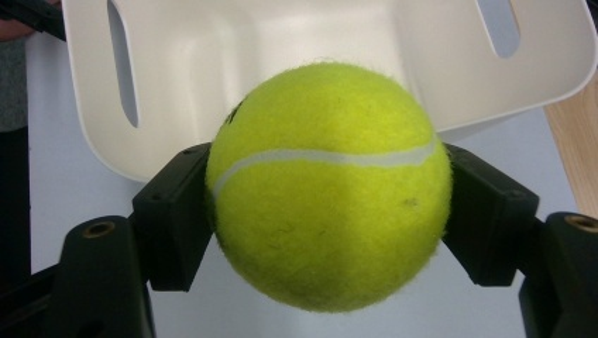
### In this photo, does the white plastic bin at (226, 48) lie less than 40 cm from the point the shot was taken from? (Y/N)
Y

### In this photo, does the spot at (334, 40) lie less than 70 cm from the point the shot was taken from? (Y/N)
Y

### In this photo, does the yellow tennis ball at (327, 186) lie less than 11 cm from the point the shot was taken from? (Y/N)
Y

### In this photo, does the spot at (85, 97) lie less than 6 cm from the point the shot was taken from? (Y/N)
N

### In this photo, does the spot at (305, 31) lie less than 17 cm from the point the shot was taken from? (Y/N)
N

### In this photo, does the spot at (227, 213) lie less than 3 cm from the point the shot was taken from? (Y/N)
N

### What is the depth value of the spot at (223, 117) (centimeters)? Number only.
29.0

